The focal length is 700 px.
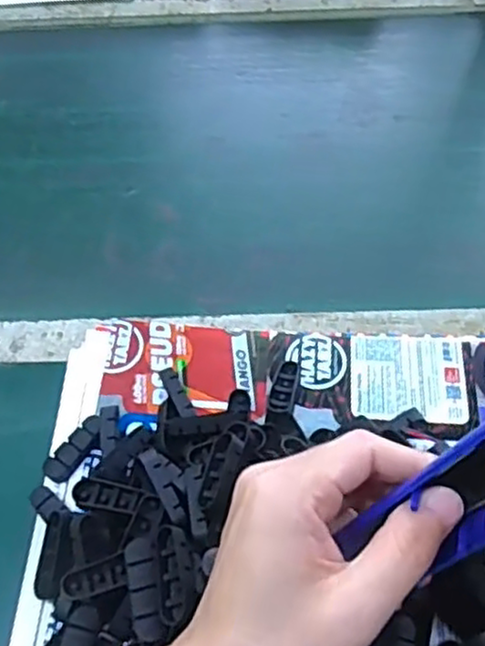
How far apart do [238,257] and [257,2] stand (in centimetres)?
37.6

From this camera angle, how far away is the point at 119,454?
445mm

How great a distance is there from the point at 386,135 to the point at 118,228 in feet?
0.90

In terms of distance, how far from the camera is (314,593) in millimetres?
260

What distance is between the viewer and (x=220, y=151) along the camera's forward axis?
659mm

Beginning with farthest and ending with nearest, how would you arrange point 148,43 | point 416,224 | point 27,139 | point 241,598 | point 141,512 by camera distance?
point 148,43 > point 27,139 > point 416,224 > point 141,512 > point 241,598

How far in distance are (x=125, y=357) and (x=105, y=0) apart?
1.633 feet

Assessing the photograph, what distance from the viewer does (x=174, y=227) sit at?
60.1 cm

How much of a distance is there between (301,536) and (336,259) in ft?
1.14

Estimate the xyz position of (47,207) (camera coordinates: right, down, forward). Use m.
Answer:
(-0.173, -0.103, 0.618)

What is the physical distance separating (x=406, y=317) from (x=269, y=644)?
322mm

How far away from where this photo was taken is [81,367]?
0.51 meters

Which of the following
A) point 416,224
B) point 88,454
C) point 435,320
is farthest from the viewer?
point 416,224

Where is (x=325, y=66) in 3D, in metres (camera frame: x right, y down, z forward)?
(0.089, -0.276, 0.733)

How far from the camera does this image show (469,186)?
62.2 cm

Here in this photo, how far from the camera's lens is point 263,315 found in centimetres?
54.4

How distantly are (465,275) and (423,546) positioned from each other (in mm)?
338

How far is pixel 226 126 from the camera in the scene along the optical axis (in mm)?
684

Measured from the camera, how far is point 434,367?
0.50m

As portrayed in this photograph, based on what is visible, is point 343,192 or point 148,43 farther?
point 148,43

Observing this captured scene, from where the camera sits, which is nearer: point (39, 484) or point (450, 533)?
point (450, 533)

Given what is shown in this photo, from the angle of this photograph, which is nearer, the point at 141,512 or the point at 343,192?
the point at 141,512

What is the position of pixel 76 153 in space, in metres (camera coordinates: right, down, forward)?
(-0.158, -0.161, 0.659)
